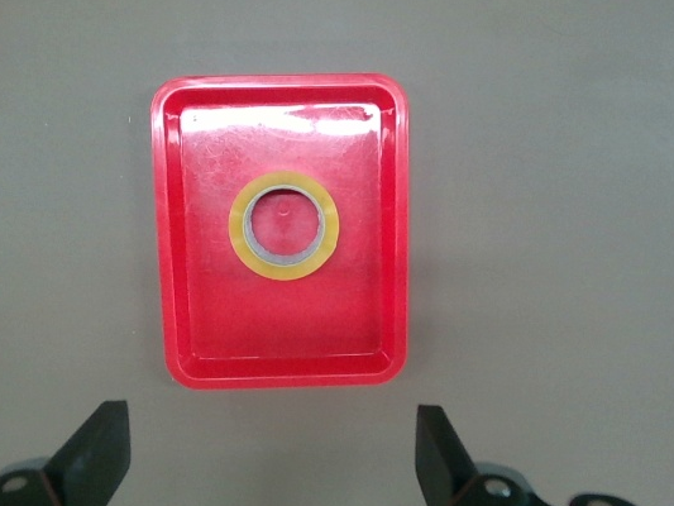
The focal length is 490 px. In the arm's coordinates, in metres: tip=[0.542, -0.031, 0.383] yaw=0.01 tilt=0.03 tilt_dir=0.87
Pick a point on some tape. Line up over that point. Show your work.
Tape: at (271, 265)
Spot straight below the gripper: (290, 265)
Offset right in the picture: about -0.019 m
Offset up in the picture: about 0.001 m
Picture right, in the arm's axes = (cos(yaw), sin(yaw)) = (cos(0.01), sin(0.01)) = (1.000, 0.010)
Picture up, in the arm's axes = (-sin(yaw), cos(yaw)) = (-0.010, 1.000)
Move = offset right * picture right + offset up * picture up = -0.019 * (1.000, 0.010) + 0.001 * (-0.010, 1.000) = (-0.019, 0.001) m
New position = tip + move = (0.542, -0.031) + (-0.019, 0.001) = (0.523, -0.030) m
Distance to move = sqrt((-0.019)^2 + 0.001^2) = 0.019 m
Lined up to begin with (within 0.02 m)? 0.019 < 0.02, so yes
